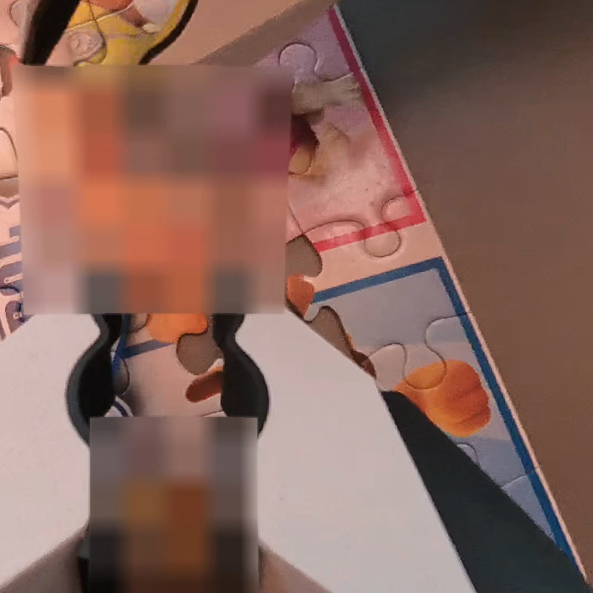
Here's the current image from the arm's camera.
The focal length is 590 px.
Determine whether point column 113, row 366 is located at a distance greater than 300 millimeters from the camera. (Y/N)
Answer:
N
Where along the depth axis is point column 592, row 84, counting from the camera? Reply in plain English.
Answer:
About 193 millimeters.
Please report the distance between the lens and point column 546, row 150. Reply in plain English.
Answer:
I'd estimate 185 millimeters.
